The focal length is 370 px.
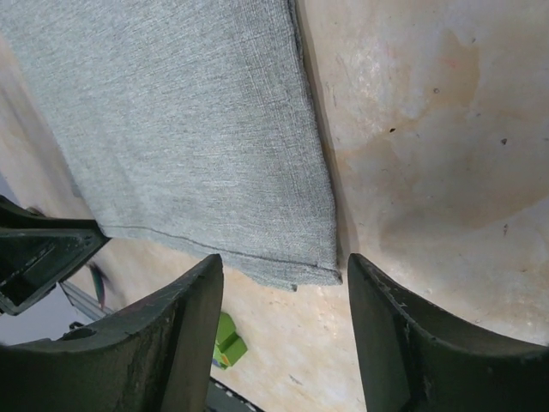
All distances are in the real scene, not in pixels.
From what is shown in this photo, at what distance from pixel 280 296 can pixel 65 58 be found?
202 mm

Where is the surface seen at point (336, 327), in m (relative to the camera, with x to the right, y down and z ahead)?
(0.034, 0.066, 0.199)

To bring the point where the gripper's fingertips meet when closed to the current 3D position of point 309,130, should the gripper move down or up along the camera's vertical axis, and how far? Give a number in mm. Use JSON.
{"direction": "up", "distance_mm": 51}

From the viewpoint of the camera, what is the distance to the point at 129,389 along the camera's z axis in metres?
0.063

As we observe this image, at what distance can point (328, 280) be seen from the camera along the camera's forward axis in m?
0.176

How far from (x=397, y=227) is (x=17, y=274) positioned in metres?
0.305

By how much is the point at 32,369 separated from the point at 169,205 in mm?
215

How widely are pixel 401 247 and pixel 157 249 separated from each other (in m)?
0.229

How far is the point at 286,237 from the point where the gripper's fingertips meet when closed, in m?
0.037

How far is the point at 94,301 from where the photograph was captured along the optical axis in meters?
0.598

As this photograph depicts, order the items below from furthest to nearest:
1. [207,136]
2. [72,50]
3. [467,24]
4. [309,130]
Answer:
[72,50] → [207,136] → [309,130] → [467,24]

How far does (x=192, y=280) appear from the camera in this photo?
0.110 metres

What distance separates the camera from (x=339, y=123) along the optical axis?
0.445 feet

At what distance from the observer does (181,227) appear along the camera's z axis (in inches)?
10.16

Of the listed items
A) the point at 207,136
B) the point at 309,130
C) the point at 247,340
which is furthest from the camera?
the point at 247,340

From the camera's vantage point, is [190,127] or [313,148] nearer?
[313,148]

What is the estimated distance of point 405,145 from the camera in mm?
122

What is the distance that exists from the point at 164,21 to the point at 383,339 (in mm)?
163

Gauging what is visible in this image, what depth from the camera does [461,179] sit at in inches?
4.50

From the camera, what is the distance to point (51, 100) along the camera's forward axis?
0.274 metres

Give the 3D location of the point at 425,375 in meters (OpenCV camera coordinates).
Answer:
(0.027, 0.030, 0.063)

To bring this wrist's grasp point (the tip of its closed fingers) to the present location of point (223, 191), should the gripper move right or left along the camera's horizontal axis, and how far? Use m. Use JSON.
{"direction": "left", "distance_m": 0.032}

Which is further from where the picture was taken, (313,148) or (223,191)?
(223,191)

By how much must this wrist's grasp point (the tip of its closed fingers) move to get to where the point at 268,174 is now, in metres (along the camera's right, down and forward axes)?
(-0.007, -0.036, 0.025)

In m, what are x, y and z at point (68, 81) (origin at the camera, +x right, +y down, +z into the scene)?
(-0.137, -0.083, 0.254)

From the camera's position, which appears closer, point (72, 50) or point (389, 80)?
point (389, 80)

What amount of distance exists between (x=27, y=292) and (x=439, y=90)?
0.329 meters
